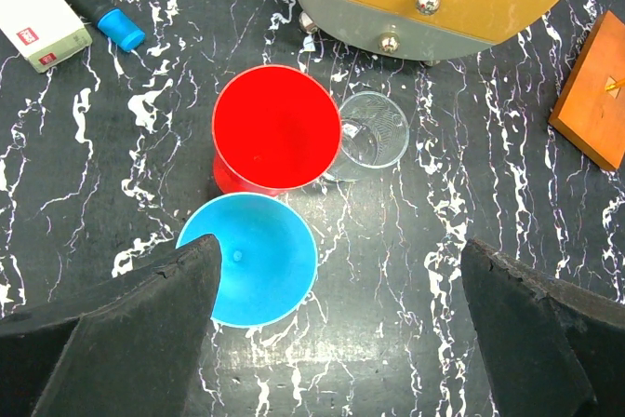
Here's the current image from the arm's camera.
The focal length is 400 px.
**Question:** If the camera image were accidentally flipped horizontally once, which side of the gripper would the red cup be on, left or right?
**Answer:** right

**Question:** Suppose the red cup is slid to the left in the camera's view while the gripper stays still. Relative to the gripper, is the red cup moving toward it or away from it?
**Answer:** away from it

